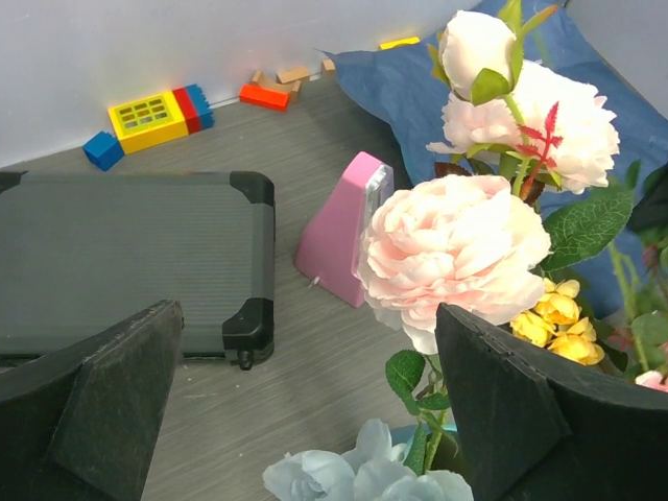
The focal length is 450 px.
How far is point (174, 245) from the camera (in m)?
0.48
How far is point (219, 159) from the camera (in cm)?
66.6
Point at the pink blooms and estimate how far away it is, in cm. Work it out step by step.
Position in the image: (453, 246)
Opposite edges: (365, 295), (539, 218)
Apparent size = sqrt((539 - 365)^2 + (295 - 218)^2) = 190 px
Physical size: about 7.6 cm
Distance from the camera = focal length * physical size / apparent size = 450 * 7.6 / 190 = 18.0 cm
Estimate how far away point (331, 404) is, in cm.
51.9
